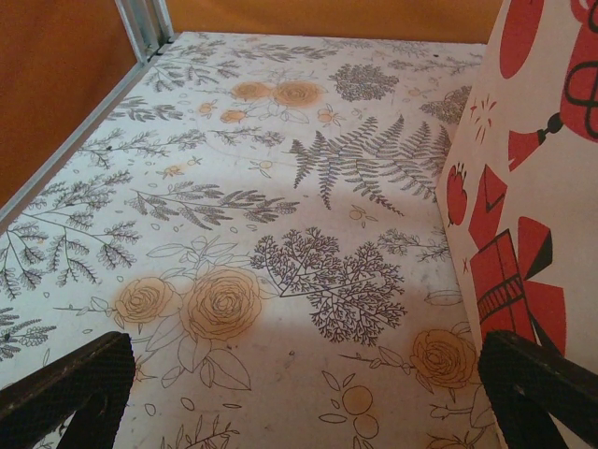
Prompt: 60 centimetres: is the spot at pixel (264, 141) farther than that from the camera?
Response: no

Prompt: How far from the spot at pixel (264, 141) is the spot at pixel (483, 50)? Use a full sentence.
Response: As the crow flies, the spot at pixel (483, 50) to the spot at pixel (264, 141) is 24.1 centimetres.

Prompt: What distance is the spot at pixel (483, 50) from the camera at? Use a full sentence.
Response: The spot at pixel (483, 50) is at a depth of 34.4 centimetres.

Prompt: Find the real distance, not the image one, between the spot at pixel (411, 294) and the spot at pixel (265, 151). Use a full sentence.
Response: The real-world distance between the spot at pixel (411, 294) and the spot at pixel (265, 151) is approximately 14.0 centimetres.

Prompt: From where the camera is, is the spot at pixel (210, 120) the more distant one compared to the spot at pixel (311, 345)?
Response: yes

